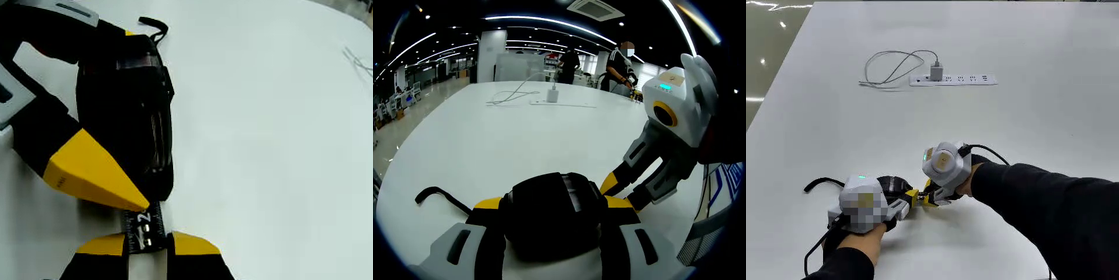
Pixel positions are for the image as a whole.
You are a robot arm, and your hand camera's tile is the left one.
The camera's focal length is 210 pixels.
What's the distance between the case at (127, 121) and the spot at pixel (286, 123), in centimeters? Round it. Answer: 16cm
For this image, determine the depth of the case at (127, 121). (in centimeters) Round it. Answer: 8cm
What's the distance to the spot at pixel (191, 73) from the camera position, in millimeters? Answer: 216mm
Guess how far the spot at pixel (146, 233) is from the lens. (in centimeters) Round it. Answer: 11cm
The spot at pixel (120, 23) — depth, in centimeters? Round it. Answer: 28cm
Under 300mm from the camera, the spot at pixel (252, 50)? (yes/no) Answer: yes
